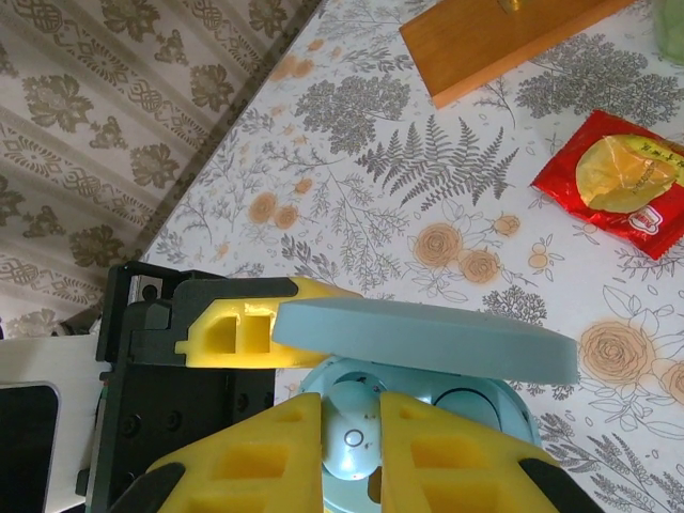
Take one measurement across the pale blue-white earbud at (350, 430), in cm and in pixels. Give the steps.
True span ≈ 2.0 cm
Opposite edges: (350, 382), (352, 479)
Span in pixels = sqrt((352 - 350)^2 + (479 - 382)^2) = 97 px
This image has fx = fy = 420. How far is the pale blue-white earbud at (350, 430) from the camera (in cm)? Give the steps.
Distance = focal length * true span / span in pixels = 420 * 2.0 / 97 = 8.7 cm
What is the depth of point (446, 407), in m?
0.09
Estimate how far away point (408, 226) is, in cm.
37.5
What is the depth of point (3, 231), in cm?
50.3
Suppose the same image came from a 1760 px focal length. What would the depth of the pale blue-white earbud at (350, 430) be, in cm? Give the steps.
Distance = focal length * true span / span in pixels = 1760 * 2.0 / 97 = 36.3 cm
